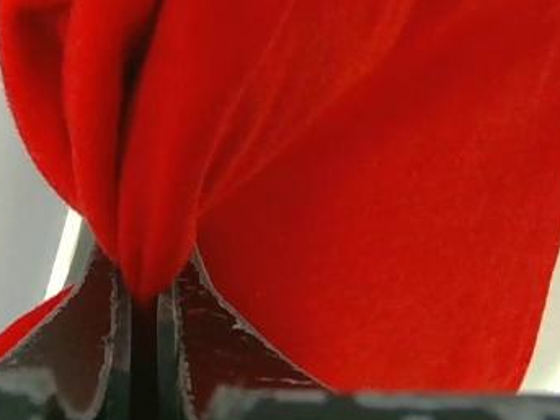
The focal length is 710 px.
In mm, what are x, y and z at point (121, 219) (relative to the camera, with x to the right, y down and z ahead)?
(-25, 2, 108)

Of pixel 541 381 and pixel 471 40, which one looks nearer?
pixel 471 40

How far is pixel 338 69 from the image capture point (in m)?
0.154

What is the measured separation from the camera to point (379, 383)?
20.7 centimetres

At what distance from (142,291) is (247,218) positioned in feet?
0.200

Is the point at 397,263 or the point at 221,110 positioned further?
the point at 397,263

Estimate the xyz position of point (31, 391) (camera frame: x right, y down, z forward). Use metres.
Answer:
(-0.012, 0.009, 0.033)

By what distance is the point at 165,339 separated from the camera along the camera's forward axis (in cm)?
8.8

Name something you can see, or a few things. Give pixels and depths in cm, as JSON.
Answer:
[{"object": "red t-shirt", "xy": [371, 89], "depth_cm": 17.7}]

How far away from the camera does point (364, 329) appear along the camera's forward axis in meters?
0.197

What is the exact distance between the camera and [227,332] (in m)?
0.091

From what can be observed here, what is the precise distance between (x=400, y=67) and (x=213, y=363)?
0.396ft

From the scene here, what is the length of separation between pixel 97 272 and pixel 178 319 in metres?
0.024

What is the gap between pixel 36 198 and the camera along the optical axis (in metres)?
0.549

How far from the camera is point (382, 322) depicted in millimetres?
202

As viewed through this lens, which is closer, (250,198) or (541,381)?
(250,198)

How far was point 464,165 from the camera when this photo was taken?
0.208m

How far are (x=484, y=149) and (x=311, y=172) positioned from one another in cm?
6.4
